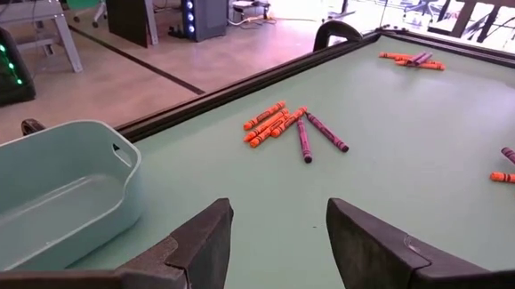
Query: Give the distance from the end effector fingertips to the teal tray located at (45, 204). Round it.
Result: The distance separating the teal tray located at (45, 204) from the fingertips is 25 centimetres.
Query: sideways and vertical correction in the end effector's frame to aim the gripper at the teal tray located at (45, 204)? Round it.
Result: To line the gripper up with the teal tray located at (45, 204) in its own frame, it should move 20 centimetres to the left and 7 centimetres down.
